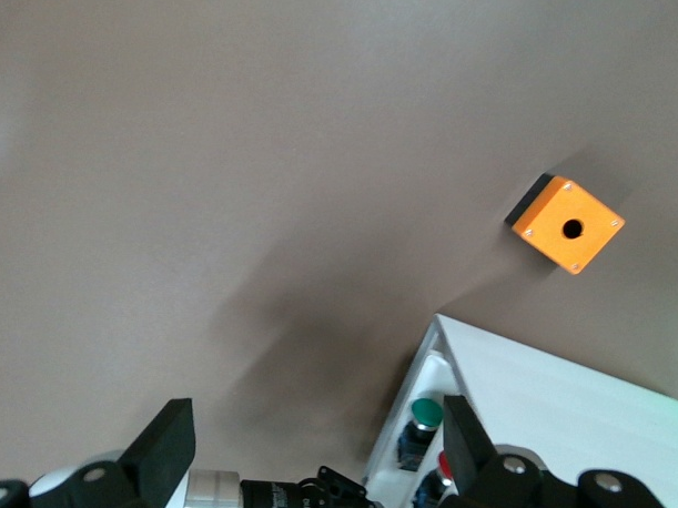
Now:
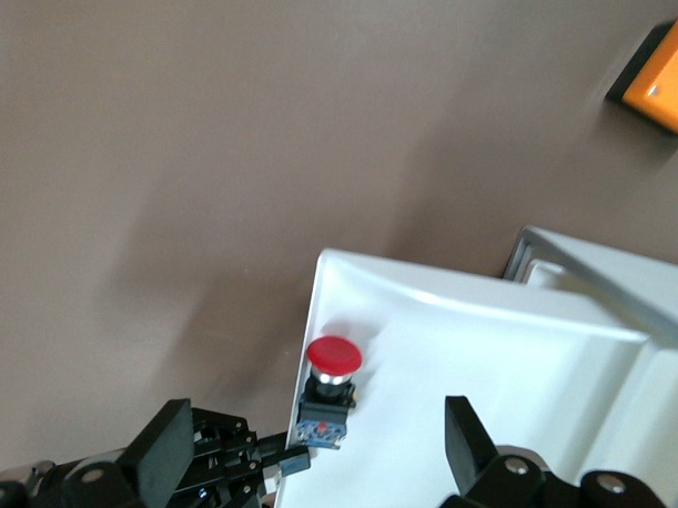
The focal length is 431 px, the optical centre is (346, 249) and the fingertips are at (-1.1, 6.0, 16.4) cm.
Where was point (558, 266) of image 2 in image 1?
[446, 362]
